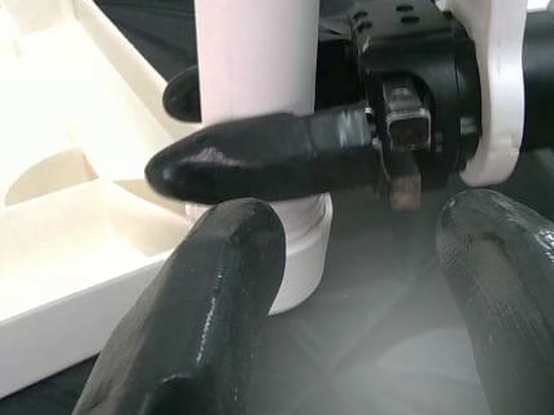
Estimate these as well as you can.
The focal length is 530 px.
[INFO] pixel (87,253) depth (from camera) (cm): 19.7
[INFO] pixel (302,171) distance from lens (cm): 14.6
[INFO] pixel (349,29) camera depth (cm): 17.3
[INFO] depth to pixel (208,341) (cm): 6.2
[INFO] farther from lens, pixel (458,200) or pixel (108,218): pixel (108,218)
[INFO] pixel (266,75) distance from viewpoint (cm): 15.0
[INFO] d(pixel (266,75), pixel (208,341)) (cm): 10.2
